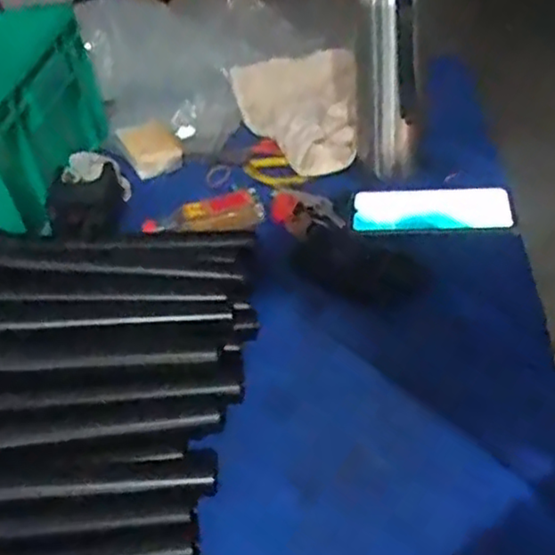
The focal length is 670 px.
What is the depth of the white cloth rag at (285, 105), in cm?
78.8
